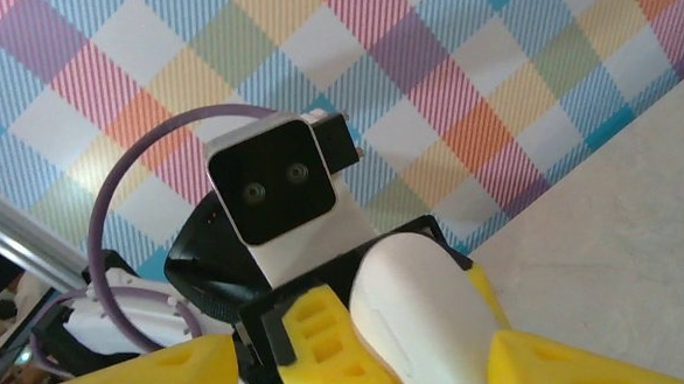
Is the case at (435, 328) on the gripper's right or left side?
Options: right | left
right
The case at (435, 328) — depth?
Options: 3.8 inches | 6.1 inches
3.8 inches
